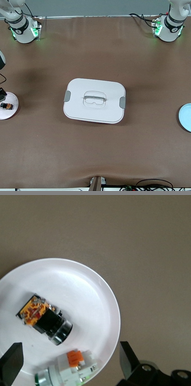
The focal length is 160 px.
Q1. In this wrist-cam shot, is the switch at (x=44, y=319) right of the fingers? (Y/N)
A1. N.

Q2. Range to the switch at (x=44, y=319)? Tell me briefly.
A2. Around 20.0 centimeters.

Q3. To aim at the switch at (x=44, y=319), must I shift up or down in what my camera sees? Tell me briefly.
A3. It's up.

